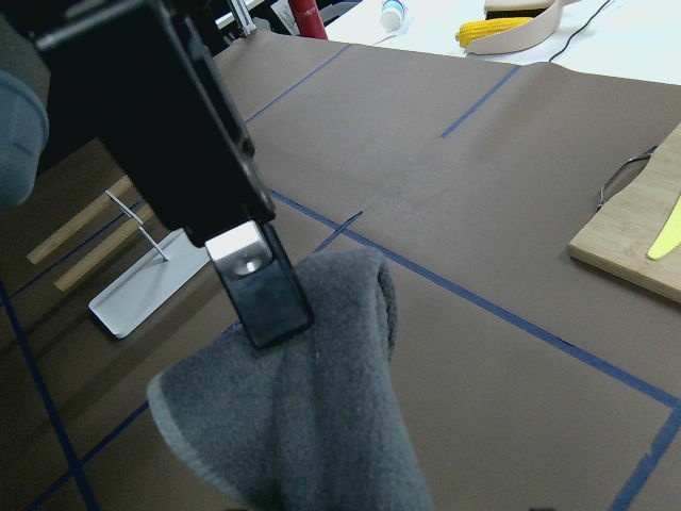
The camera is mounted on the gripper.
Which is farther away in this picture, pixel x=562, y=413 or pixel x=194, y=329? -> pixel x=194, y=329
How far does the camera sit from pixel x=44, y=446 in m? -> Estimated at 0.549 m.
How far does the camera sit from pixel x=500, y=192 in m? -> About 0.584 m.
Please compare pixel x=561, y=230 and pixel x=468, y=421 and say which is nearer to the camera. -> pixel x=468, y=421
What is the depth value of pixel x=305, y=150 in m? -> It's about 0.798 m away.
